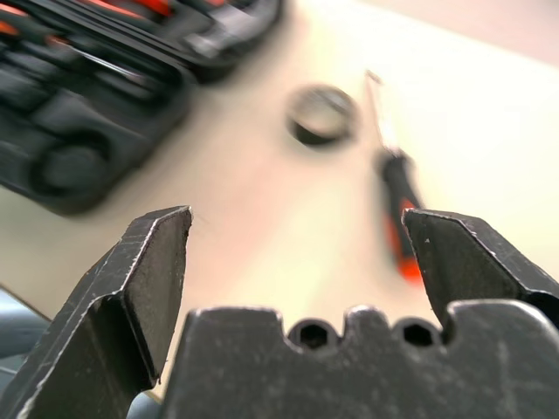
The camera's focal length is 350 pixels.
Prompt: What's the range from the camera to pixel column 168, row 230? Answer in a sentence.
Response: The camera is 82 mm from pixel column 168, row 230.

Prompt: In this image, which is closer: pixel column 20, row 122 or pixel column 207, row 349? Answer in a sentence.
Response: Pixel column 207, row 349 is the nearer one.

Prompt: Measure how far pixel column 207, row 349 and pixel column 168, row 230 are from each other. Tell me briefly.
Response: Looks like 41 mm.

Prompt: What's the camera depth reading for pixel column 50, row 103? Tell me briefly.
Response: 259 mm or so.

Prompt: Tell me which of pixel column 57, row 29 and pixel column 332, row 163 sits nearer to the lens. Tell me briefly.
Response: Should be pixel column 332, row 163.

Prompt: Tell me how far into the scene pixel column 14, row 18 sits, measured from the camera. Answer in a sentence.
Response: It's about 297 mm away.

